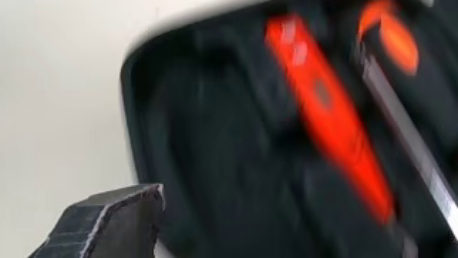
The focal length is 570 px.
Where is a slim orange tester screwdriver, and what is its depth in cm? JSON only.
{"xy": [330, 119], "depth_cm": 22.1}
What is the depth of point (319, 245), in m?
0.20
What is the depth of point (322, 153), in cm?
22.3
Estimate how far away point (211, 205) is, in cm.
21.7
